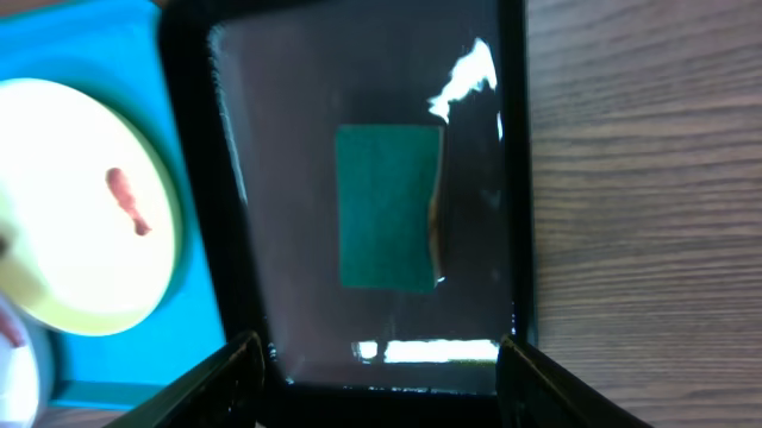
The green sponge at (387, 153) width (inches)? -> 2.1
